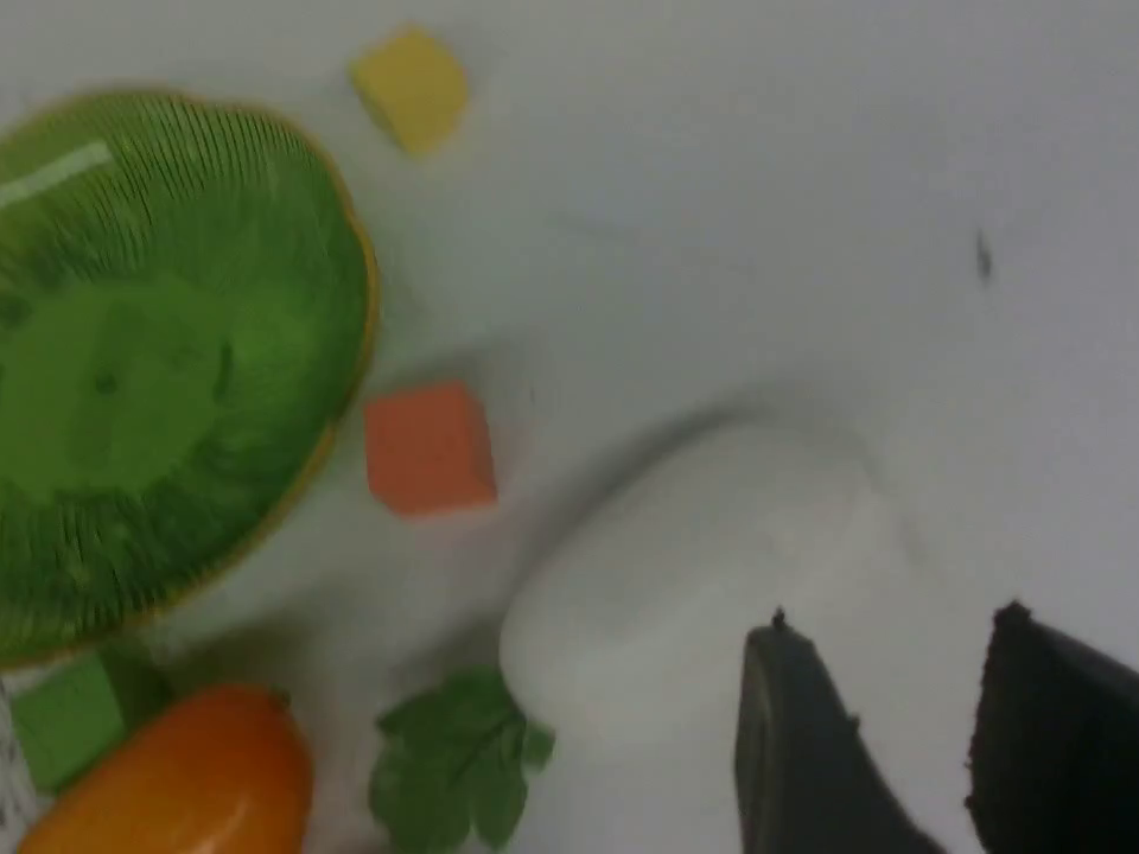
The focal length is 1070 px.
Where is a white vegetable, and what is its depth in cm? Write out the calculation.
Location: (745, 529)
Edges: (549, 724), (838, 441)
Size in pixels = sqrt((838 - 549)^2 + (724 - 441)^2) = 404 px
Physical size ≈ 13.1 cm
Depth = focal length * physical size / size in pixels = 1070 * 13.1 / 404 = 34.7 cm
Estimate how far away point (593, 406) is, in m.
0.384
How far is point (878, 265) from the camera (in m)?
0.381
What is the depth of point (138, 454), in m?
0.423
